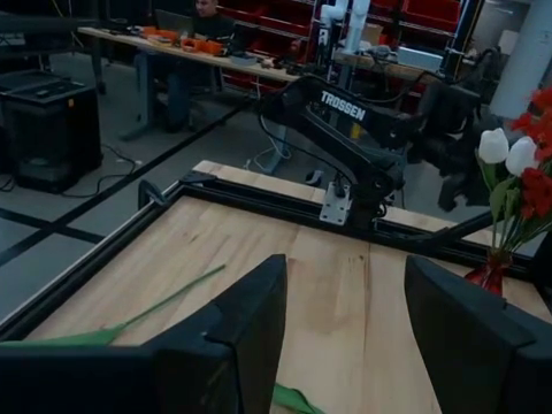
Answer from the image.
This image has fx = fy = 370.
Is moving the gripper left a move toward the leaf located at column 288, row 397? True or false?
True

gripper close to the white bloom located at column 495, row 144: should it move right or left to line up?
Right

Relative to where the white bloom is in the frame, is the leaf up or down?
Down

